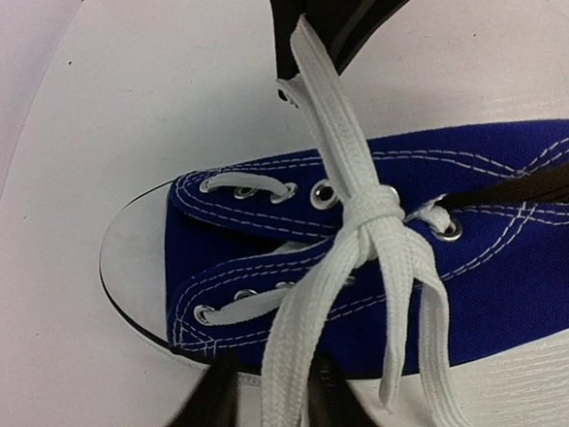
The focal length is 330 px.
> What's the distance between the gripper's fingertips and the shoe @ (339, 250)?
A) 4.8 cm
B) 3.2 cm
A
